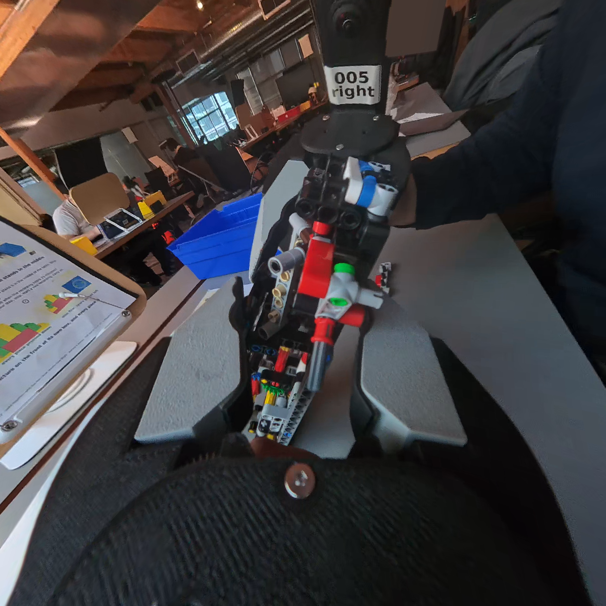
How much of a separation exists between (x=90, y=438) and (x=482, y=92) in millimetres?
1283

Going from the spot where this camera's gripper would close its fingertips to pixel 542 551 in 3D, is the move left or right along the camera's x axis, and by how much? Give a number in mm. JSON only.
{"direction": "right", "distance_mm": 42}

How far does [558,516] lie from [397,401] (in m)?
0.034

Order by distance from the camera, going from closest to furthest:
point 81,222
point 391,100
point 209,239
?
point 209,239, point 391,100, point 81,222

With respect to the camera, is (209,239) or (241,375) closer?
(241,375)

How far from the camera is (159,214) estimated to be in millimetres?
1842

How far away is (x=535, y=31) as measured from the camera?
709 millimetres

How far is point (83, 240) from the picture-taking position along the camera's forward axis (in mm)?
1489

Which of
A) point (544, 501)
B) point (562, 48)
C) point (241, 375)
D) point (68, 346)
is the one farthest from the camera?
point (68, 346)

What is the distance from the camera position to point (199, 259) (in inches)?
22.40

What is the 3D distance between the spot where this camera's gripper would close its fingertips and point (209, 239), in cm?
42.6

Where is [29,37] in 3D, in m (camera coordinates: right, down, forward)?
(-3.831, -3.725, 3.566)

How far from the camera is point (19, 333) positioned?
348 millimetres

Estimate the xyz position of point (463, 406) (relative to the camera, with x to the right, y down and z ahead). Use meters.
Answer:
(0.043, 0.027, 0.068)

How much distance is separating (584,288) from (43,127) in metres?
7.650

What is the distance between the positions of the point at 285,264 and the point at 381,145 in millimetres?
143

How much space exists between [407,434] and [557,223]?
18.59 inches

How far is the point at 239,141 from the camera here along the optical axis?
3354 millimetres

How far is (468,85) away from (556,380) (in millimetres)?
1104

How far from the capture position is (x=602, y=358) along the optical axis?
20.6cm

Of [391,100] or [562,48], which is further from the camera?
[391,100]

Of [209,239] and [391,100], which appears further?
[391,100]

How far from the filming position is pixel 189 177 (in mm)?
3556

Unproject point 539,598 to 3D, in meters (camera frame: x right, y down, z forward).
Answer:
(0.035, 0.044, 0.038)

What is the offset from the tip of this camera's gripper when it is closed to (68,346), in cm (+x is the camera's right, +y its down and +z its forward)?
(-34.2, 7.9, 21.9)

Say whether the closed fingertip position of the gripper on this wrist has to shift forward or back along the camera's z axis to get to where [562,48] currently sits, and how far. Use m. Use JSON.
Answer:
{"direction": "forward", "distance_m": 0.057}

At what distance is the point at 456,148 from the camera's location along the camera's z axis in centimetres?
30.0
